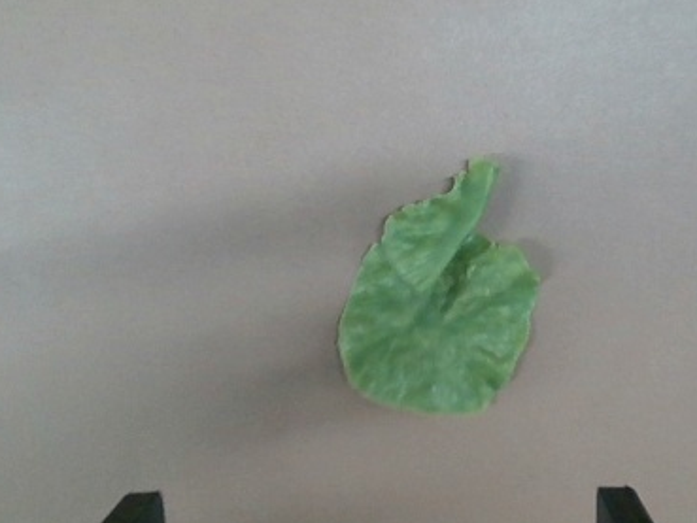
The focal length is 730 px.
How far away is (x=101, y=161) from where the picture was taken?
41.7 centimetres

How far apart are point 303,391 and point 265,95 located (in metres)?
0.17

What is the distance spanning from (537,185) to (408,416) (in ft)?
0.48

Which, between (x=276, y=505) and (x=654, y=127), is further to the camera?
(x=276, y=505)

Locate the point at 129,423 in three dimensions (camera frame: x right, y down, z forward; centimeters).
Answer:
(-12.6, 9.4, 44.5)

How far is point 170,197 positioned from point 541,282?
207 mm

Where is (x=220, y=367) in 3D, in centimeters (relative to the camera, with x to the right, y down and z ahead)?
(-7.1, 6.0, 42.8)

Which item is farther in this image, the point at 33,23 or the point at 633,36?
the point at 33,23

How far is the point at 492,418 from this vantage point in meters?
0.40

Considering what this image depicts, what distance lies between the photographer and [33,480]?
46.3 cm

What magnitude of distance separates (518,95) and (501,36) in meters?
0.03

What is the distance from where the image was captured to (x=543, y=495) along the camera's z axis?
1.335ft

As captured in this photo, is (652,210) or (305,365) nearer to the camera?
(652,210)

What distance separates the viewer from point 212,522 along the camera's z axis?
44.7 cm

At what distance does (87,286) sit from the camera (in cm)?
43.3

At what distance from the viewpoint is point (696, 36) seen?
1.134 ft

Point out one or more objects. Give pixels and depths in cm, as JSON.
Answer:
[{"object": "lettuce", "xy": [442, 312], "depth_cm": 39.6}]

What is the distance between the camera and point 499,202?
14.98 inches
